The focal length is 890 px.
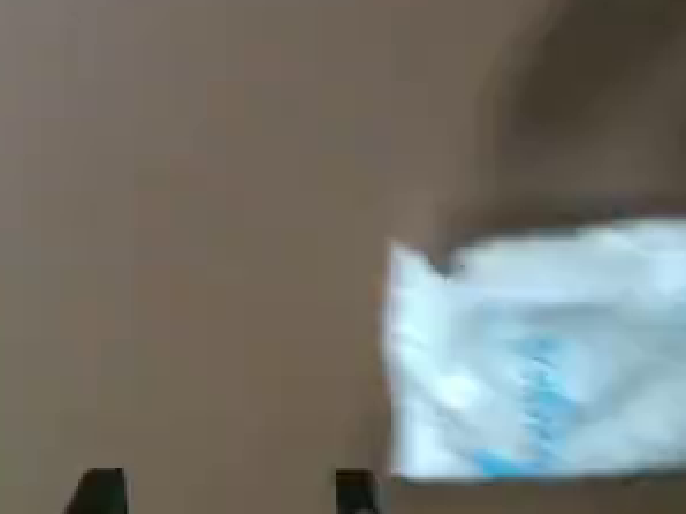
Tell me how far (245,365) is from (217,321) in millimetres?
20

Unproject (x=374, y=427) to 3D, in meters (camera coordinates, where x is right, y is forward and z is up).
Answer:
(0.009, 0.282, -0.052)

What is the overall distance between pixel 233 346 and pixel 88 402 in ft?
0.17

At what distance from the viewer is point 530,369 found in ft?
0.80

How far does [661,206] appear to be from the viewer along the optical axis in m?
0.22

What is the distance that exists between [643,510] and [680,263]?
14.1 centimetres

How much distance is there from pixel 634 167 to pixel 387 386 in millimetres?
97

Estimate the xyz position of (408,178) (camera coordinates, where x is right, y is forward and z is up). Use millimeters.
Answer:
(15, 211, 19)

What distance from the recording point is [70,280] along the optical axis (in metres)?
0.23

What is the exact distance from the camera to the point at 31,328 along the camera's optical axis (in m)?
0.24

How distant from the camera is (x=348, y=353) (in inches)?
10.09

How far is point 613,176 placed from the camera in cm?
21.5

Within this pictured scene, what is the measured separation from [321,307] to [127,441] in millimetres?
86

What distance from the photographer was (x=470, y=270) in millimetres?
221

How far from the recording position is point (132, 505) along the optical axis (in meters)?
0.31

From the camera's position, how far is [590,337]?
0.24m

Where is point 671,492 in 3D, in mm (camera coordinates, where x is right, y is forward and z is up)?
(113, 321, -81)

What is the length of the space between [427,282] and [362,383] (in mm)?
55
